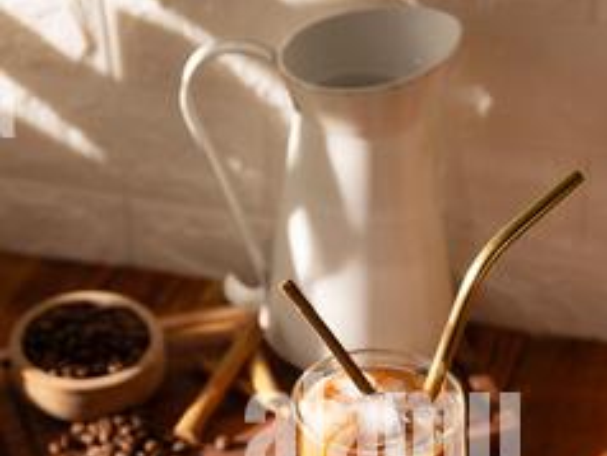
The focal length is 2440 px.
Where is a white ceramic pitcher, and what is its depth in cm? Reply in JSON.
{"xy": [353, 179], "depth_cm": 128.6}
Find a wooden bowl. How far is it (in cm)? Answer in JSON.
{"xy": [93, 388], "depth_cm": 131.1}
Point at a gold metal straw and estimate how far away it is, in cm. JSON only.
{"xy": [483, 273], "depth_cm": 111.2}
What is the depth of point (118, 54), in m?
1.41
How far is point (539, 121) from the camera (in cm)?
135.4
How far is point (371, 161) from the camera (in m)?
1.28
